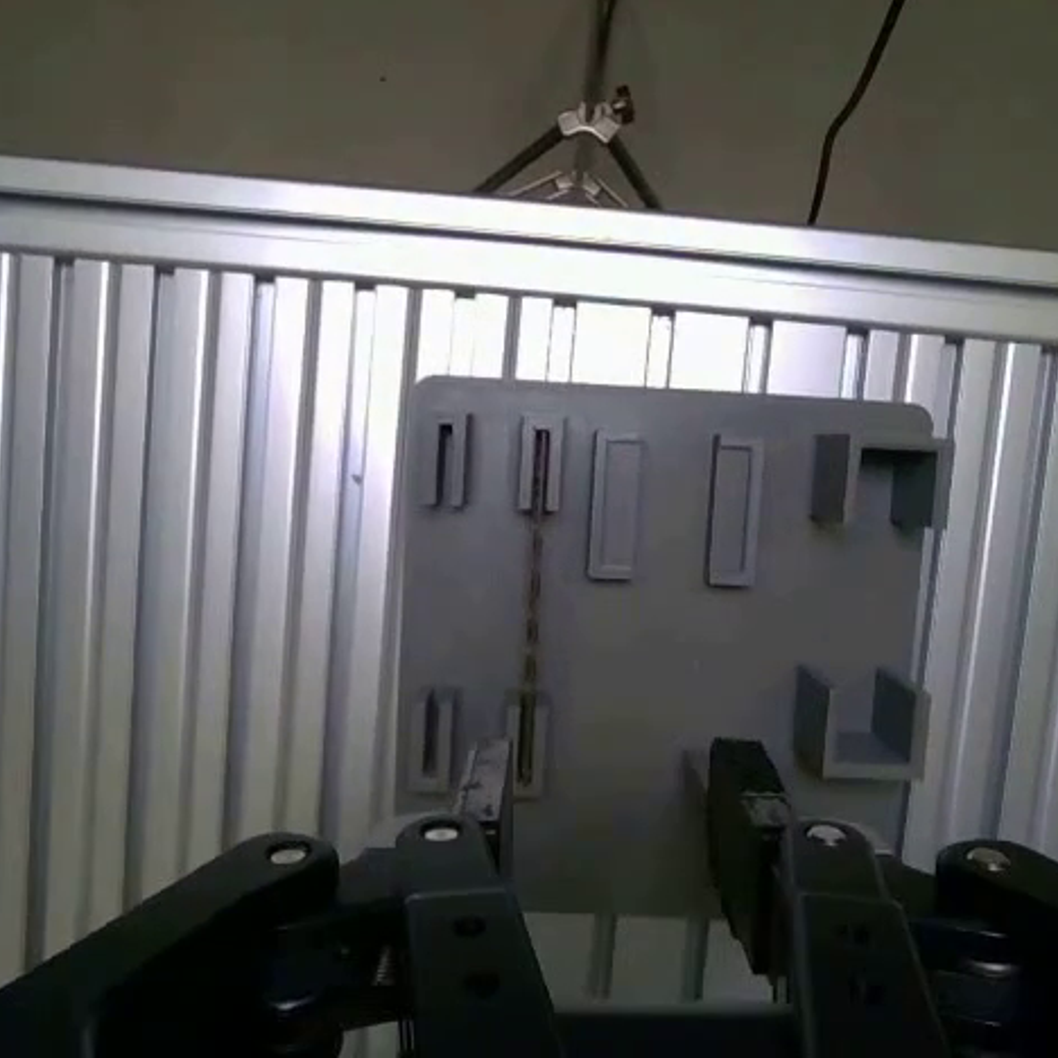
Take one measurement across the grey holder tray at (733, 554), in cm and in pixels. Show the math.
Actual size ~ 21.4 cm
Edges: (651, 913), (681, 392)
Apparent size = sqrt((681 - 651)**2 + (913 - 392)**2) = 522 px
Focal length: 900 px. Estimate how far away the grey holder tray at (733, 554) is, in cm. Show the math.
Depth = focal length * actual size / apparent size = 900 * 21.4 / 522 = 36.9 cm
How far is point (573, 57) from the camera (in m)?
1.073
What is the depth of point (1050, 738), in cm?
37.0
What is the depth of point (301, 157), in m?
1.082
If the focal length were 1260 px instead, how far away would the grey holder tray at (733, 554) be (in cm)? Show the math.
Depth = focal length * actual size / apparent size = 1260 * 21.4 / 522 = 51.7 cm
